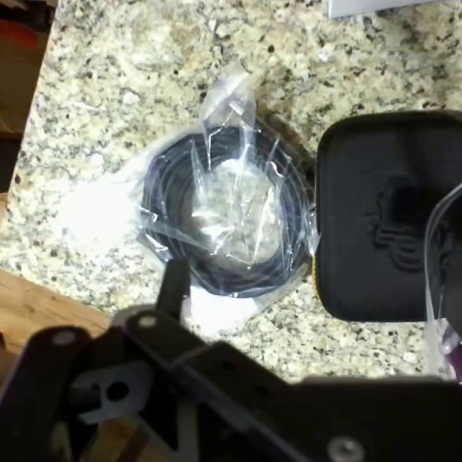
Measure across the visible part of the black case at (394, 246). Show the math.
True span: about 13.3 cm
Endpoints: (392, 321), (398, 112)
Apparent span = sqrt((398 - 392)^2 + (321 - 112)^2) = 209 px
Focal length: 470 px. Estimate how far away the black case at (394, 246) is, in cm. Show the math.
Depth = focal length * true span / apparent span = 470 * 13.3 / 209 = 29.9 cm
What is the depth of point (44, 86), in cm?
38.0
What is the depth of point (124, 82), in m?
0.368
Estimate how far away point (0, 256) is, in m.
0.407
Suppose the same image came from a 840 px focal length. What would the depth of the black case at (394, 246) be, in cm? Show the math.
Depth = focal length * true span / apparent span = 840 * 13.3 / 209 = 53.5 cm
